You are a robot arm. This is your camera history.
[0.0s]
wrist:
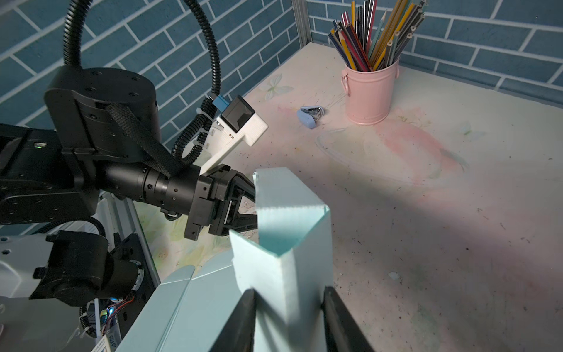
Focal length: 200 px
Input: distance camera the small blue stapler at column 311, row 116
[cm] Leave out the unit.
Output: 45.6
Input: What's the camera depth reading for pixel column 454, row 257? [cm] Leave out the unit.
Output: 27.9
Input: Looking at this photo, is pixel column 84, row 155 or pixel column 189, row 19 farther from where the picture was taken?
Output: pixel column 189, row 19
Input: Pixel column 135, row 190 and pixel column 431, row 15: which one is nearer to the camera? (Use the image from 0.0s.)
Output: pixel column 135, row 190
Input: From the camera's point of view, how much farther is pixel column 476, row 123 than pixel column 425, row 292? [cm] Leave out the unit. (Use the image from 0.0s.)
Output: 10.2
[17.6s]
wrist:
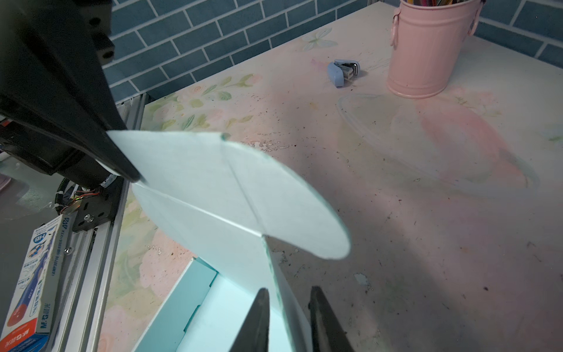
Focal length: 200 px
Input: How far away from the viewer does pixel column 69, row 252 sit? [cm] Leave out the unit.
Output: 31.2
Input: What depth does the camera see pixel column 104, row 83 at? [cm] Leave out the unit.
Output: 10.0
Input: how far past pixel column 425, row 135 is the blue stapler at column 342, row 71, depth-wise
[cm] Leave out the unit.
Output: 8.4
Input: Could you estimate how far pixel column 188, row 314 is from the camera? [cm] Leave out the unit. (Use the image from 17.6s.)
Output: 21.4
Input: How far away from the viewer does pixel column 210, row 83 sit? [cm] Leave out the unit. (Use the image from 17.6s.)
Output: 52.3
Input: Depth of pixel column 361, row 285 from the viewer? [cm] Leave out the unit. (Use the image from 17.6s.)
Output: 20.3
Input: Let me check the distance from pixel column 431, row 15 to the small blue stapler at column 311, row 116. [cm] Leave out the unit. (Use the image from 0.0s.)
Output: 31.6
